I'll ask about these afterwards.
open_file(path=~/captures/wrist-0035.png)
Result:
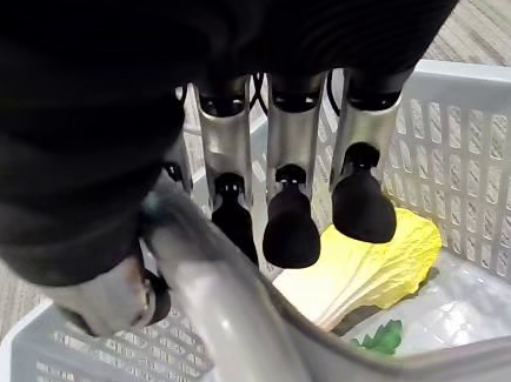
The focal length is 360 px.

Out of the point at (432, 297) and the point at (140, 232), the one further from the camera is the point at (432, 297).
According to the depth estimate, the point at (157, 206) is 0.085 m from the camera.
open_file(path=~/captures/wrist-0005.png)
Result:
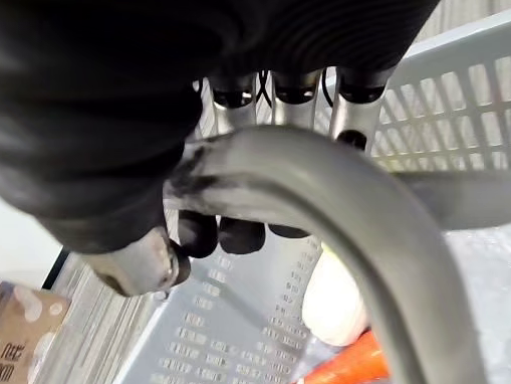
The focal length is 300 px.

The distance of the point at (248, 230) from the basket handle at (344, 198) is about 0.062 m.
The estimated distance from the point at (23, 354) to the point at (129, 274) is 1.123 m.
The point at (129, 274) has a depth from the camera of 0.084 m.
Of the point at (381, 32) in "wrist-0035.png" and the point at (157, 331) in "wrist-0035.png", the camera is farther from the point at (157, 331) in "wrist-0035.png".
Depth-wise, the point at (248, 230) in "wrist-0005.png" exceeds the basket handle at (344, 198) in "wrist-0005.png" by 0.056 m.
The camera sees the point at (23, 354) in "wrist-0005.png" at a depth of 0.851 m.
